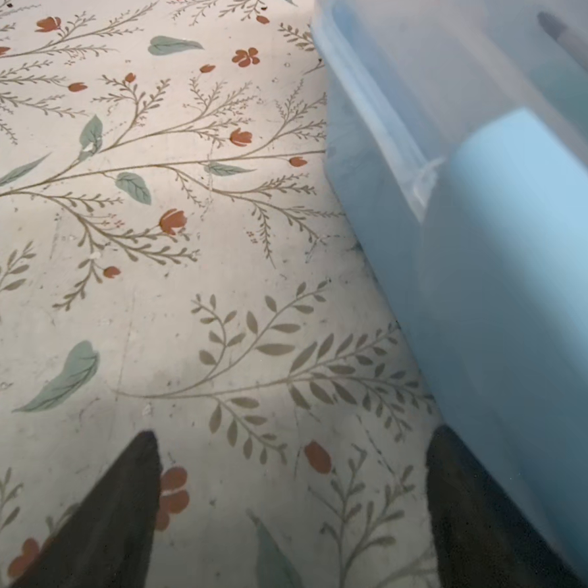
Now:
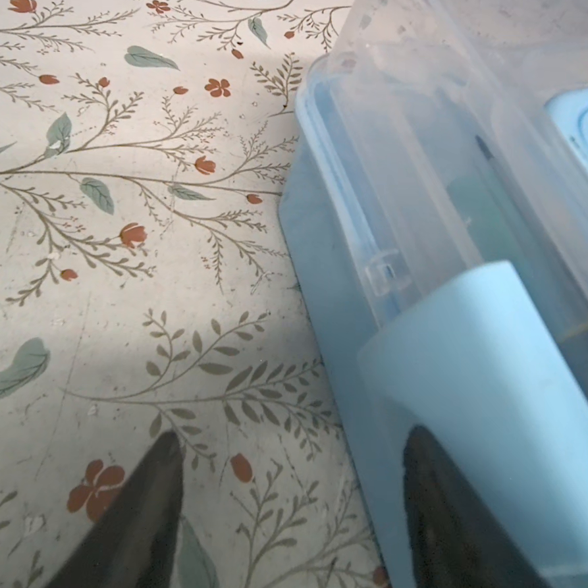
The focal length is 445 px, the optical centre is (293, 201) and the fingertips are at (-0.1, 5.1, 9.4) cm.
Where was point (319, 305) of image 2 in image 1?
[381, 260]
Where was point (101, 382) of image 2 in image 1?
[154, 379]
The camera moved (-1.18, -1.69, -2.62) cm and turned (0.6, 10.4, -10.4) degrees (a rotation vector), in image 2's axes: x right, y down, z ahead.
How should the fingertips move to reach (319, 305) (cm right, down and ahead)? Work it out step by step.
In image 1: (381, 260)
Lens distortion: small, but non-square pixels can throw off triangulation
Estimated depth ≈ 18.7 cm
Right of the camera ≈ 1.1 cm
Down from the camera ≈ 4.1 cm
Offset = (right, down, depth) - fingertips = (1.1, 4.1, 18.7) - (-0.1, 5.1, 9.4) = (1.2, -1.0, 9.3) cm
Is that point where the fingertips would close? no
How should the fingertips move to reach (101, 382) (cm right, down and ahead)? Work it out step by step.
In image 1: (154, 379)
Lens distortion: small
Corrected for the turn = (154, 379) rotated by (-0.6, -10.4, 10.4) degrees = (24, 362)
Disparity in x = 24 - 101 = -77 px
Pixels from centre = 24 - 293 = -269 px
Depth = (focal length × move right - pixels from centre × move ahead) / disparity = (445 × (-1.18) - (-269) × (-2.62)) / (-77) = (-525.1 - 704.78) / (-77) = -1229.88 / (-77) = 16.0 cm
Right of the camera ≈ -6.9 cm
Down from the camera ≈ 6.1 cm
Offset = (right, down, depth) - fingertips = (-6.9, 6.1, 16.0) - (-0.1, 5.1, 9.4) = (-6.8, 1.0, 6.6) cm
Is that point where the fingertips would close? no
